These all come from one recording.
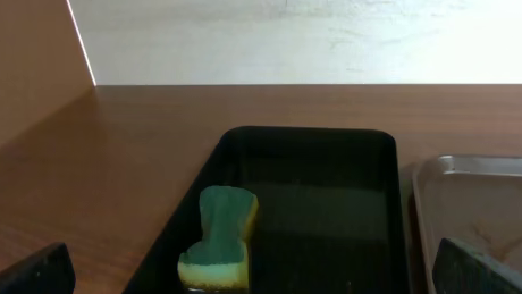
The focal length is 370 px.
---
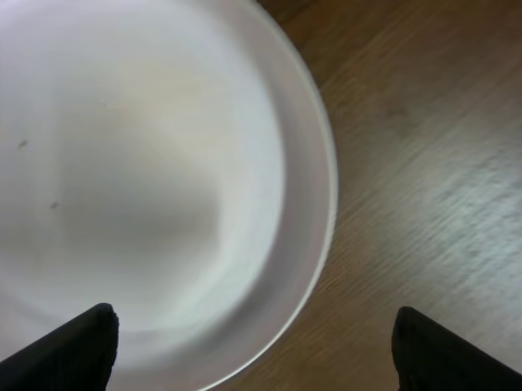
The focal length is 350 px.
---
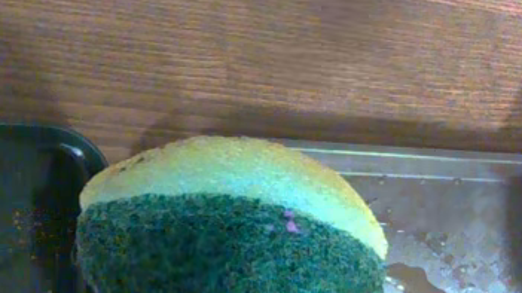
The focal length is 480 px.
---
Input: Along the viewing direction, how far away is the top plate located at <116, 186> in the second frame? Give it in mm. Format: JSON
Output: {"estimate_mm": 165}
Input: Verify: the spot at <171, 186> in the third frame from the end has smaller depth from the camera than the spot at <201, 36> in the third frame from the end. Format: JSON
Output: {"estimate": true}
